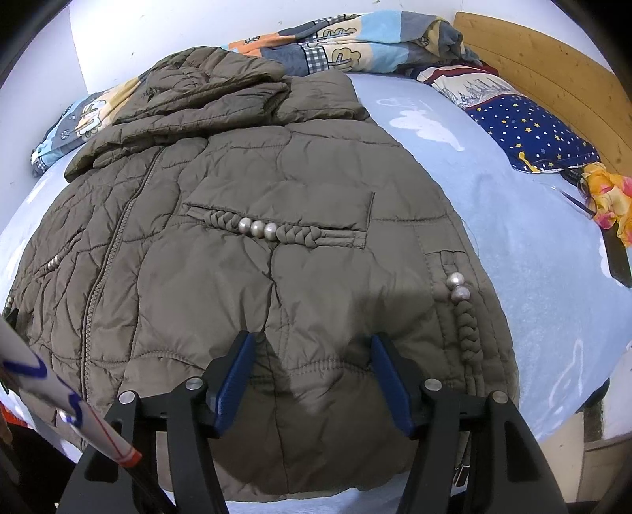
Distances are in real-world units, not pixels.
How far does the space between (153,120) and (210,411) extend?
320 millimetres

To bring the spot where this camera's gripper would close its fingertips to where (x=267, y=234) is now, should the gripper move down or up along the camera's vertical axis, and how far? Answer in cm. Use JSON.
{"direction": "up", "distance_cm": 5.9}

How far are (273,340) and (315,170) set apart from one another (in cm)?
13.2

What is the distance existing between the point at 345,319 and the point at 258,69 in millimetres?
321

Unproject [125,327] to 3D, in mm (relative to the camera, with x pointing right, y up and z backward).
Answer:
(-113, -34, -109)

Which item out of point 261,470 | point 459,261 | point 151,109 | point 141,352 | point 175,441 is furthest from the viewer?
point 151,109

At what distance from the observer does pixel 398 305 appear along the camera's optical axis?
4.56 inches

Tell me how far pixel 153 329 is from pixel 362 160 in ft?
0.638

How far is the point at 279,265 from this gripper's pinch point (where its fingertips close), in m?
0.044

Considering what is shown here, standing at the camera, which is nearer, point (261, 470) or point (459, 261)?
point (261, 470)

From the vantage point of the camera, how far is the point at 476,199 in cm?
21.2

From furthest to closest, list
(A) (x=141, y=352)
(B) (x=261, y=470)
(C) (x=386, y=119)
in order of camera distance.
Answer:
(C) (x=386, y=119)
(A) (x=141, y=352)
(B) (x=261, y=470)

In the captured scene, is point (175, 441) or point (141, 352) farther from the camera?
point (141, 352)

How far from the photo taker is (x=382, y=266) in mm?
128

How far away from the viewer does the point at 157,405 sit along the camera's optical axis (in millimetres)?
61

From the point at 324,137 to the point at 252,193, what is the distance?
10.4 centimetres

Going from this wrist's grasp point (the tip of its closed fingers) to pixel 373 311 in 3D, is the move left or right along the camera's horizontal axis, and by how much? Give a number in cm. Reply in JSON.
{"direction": "right", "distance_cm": 2.9}

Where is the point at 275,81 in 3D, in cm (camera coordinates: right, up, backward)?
(-5.1, 25.5, -24.4)

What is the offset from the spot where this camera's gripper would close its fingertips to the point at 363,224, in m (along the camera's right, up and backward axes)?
(0.031, 0.065, -0.015)

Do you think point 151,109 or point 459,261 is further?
point 151,109

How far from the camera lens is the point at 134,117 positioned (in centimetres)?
21.0

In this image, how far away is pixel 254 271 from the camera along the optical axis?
0.426ft

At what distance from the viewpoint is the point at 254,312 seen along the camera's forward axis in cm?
11.7

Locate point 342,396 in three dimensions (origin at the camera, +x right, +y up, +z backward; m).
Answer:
(0.013, -0.056, -0.095)

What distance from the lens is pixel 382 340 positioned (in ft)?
0.332

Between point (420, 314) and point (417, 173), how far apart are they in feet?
0.400

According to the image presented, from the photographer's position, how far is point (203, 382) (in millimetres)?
70
